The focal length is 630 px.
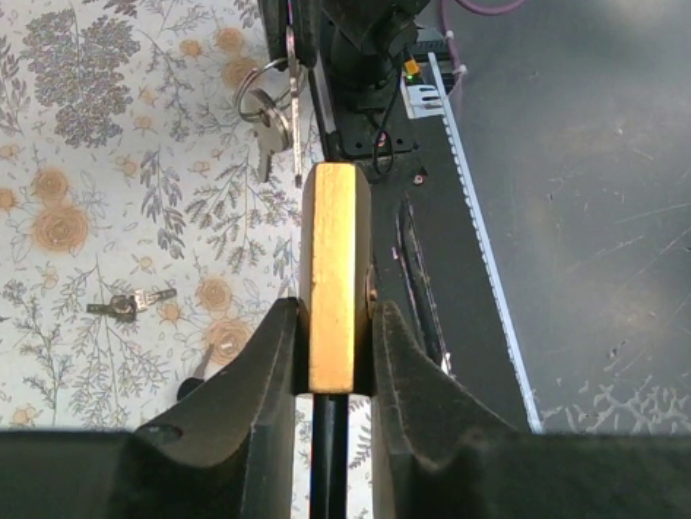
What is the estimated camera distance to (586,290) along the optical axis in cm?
58.0

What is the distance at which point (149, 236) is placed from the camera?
1.758 feet

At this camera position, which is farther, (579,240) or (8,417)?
(579,240)

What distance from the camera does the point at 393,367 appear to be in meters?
0.101

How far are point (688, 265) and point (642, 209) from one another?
0.068m

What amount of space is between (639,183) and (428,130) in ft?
0.727

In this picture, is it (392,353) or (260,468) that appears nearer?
(260,468)

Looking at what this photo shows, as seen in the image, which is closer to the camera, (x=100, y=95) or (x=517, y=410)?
(x=517, y=410)

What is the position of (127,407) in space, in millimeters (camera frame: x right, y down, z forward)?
(-168, 114, 490)

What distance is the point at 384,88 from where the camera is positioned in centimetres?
60.1

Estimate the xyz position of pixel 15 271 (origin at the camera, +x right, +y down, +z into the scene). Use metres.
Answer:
(-0.268, 0.009, 0.509)

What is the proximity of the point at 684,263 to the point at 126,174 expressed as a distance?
530mm

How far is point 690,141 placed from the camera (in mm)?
656

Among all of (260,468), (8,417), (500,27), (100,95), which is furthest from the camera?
(500,27)

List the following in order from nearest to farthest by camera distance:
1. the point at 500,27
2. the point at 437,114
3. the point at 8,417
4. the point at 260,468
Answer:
the point at 260,468, the point at 8,417, the point at 437,114, the point at 500,27

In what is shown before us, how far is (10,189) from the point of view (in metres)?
0.530

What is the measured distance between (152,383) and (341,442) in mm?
416

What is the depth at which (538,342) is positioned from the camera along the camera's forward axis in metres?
0.556

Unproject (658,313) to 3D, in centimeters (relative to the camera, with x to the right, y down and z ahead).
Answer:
(29.1, 5.0, 58.4)

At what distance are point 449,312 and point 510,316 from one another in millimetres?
57

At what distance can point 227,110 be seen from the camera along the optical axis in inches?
23.03

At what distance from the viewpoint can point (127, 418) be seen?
488 millimetres

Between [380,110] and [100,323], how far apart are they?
315 mm
